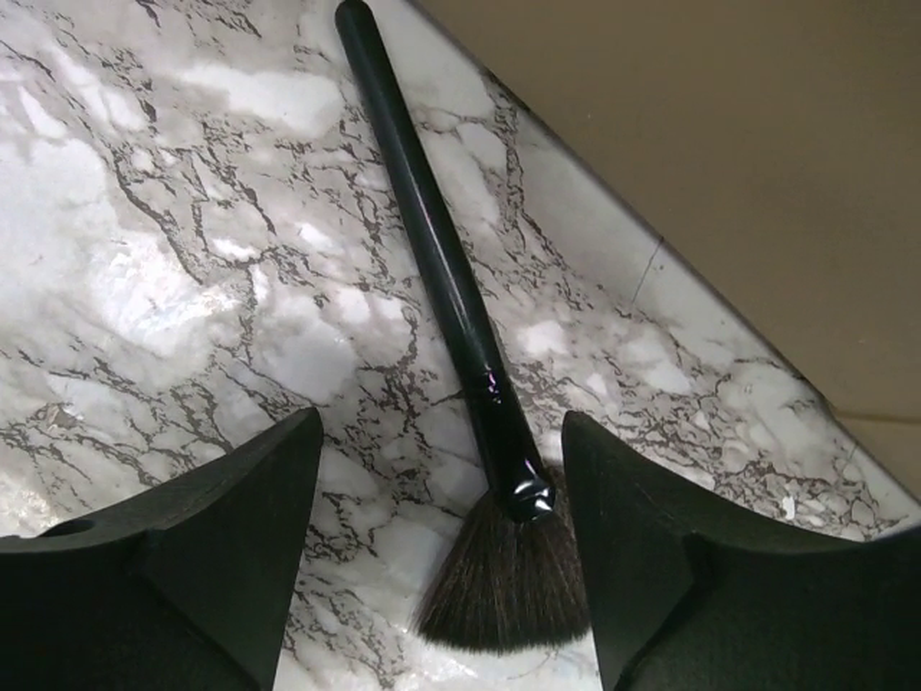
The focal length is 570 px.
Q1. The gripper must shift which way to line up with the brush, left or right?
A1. right

